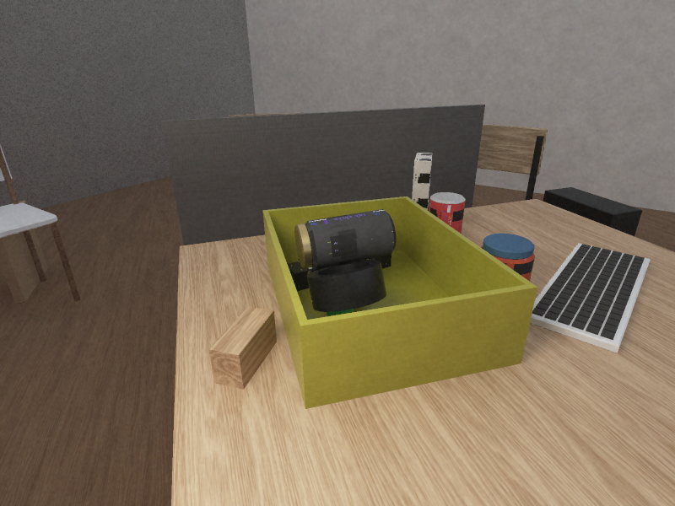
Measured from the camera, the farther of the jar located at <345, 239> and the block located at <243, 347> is the jar.
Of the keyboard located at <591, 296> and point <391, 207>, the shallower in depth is the keyboard located at <591, 296>.
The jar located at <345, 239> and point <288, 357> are 190 mm apart.
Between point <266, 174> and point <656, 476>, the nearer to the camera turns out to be point <656, 476>.
